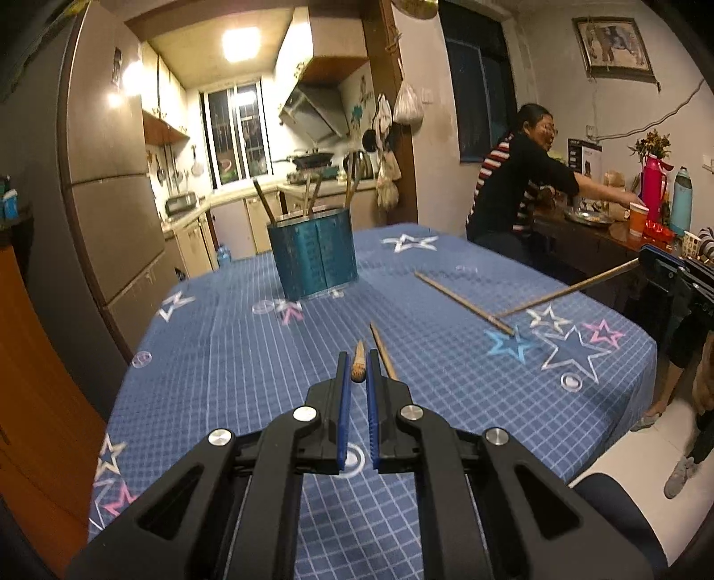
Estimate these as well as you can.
From this vantage point, how far off is the point at <264, 83>? (Unit: inches)
95.8 inches
How far does the teal utensil holder seen at <312, 256> lie from the point of view of this shot? (Unit: inches)
17.7 inches
At which pixel can you see the blue star tablecloth, and how far away, in inches?
<222, 357>, 13.6 inches
